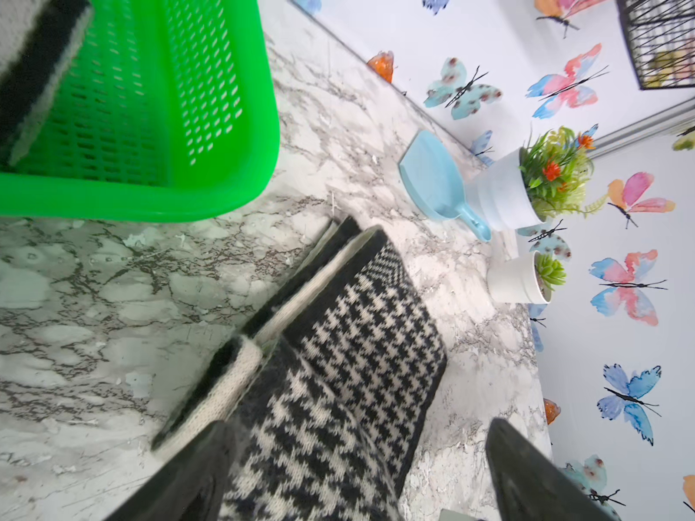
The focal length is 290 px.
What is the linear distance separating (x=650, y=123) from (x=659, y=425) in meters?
0.565

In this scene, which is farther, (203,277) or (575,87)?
(575,87)

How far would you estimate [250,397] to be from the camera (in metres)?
0.168

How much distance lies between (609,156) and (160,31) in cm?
86.4

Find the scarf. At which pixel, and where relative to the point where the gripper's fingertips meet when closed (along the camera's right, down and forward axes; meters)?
(361, 324), offset (0.012, 0.006, 0.188)

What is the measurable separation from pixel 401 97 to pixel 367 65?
0.073 metres

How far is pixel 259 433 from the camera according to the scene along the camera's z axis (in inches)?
6.79

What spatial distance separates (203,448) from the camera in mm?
76

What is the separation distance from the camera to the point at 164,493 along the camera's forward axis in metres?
0.062

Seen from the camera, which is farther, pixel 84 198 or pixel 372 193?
pixel 372 193

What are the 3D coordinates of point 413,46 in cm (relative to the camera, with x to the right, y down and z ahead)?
(10.2, -30.6, 44.9)

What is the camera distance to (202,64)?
21.0cm

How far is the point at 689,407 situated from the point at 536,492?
0.780m

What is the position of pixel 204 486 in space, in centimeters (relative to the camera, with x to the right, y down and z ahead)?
(-3.7, 5.5, 7.6)

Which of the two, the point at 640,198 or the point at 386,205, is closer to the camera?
the point at 386,205

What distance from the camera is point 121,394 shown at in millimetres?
182

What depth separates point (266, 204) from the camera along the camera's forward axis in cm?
27.9

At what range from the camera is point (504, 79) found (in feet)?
1.666
